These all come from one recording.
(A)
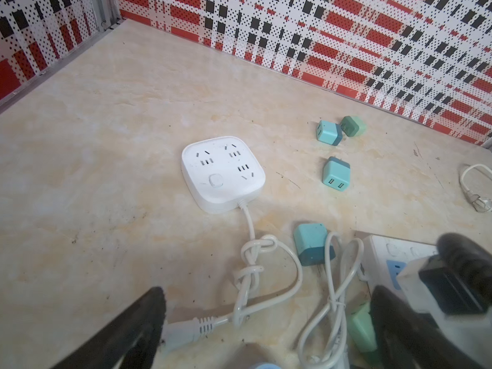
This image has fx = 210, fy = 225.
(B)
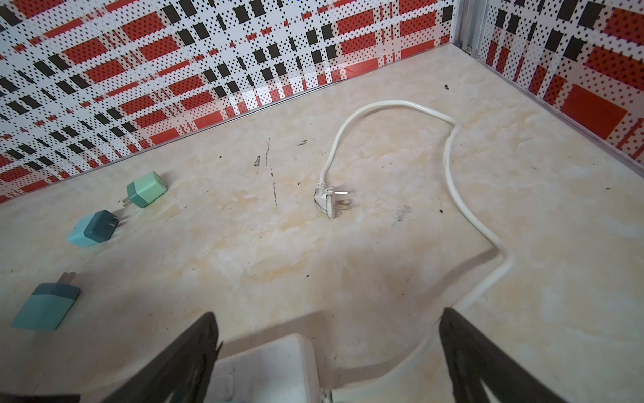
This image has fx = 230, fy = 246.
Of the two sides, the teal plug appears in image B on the left.
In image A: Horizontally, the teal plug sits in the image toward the right.
